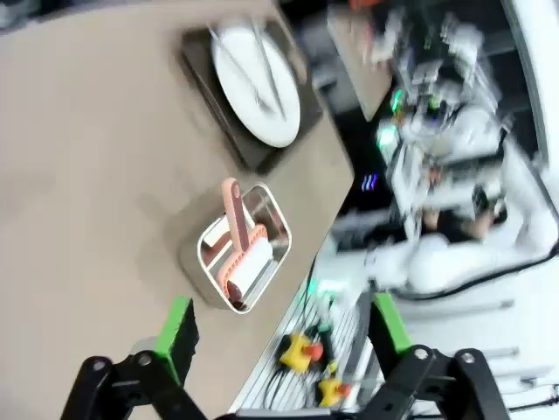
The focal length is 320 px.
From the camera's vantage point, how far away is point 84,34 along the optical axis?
1.058 ft

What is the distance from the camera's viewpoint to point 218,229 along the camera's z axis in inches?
17.14

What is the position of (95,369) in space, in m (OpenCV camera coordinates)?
(-0.061, 0.051, 0.084)

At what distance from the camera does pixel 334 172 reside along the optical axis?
0.859m

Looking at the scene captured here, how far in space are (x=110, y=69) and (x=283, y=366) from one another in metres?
0.737

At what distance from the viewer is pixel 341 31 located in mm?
1642

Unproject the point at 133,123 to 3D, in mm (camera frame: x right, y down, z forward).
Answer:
(-195, -121, 382)

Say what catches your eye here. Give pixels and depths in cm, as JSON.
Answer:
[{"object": "plate", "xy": [258, 82], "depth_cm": 60.9}, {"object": "table", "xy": [88, 174], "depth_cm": 32.2}]

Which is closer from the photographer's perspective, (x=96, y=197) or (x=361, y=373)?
(x=96, y=197)

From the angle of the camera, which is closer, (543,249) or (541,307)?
(543,249)

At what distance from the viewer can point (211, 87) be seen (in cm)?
50.0

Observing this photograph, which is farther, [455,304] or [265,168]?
[455,304]

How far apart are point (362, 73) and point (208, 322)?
1778 mm

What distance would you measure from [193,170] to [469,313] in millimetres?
2345

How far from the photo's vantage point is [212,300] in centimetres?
41.6

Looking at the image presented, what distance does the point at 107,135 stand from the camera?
348mm

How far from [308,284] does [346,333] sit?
0.319 meters

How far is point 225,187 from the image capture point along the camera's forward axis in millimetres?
389
